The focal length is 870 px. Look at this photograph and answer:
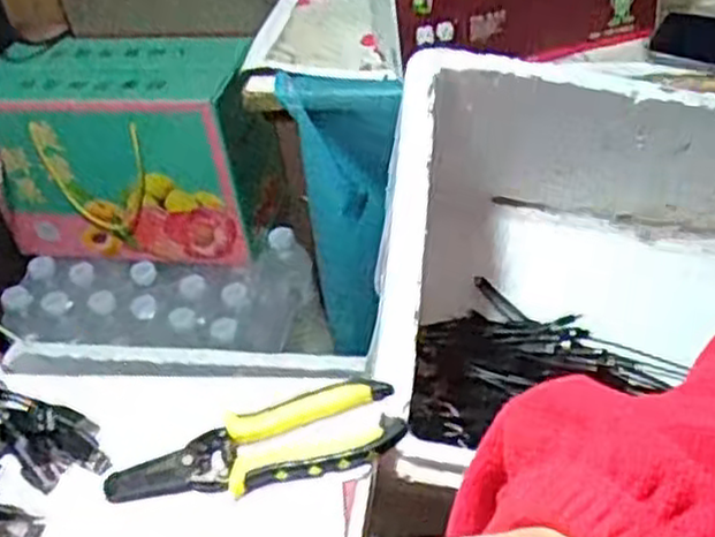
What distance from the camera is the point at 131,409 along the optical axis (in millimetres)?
559

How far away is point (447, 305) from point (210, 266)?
0.374 metres

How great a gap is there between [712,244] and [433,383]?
0.355m

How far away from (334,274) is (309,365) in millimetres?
105

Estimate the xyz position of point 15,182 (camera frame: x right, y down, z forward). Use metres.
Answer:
(-0.411, -0.105, 1.081)

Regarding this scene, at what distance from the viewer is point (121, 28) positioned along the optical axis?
3.569ft

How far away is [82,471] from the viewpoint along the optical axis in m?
0.532

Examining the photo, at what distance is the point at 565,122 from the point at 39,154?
25.12 inches

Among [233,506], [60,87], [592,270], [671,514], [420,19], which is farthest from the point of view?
[60,87]

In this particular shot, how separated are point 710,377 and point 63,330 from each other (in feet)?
3.001

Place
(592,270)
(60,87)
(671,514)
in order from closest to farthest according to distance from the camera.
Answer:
(671,514), (592,270), (60,87)

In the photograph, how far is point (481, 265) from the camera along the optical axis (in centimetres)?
85.8

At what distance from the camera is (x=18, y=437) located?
536 millimetres

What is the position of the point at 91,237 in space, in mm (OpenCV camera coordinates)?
(-331, -39, 1118)

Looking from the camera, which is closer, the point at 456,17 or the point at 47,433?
the point at 47,433

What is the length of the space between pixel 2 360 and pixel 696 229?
0.777m

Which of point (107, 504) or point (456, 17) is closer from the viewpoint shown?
point (107, 504)

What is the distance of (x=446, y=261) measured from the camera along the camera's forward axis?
85.1 centimetres

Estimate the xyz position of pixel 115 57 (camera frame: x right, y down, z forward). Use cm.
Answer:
(-28.9, -25.4, 105.7)

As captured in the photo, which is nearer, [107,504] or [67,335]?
[107,504]

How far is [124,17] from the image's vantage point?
3.539 feet

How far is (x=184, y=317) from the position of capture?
1.045m

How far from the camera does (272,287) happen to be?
1.105m
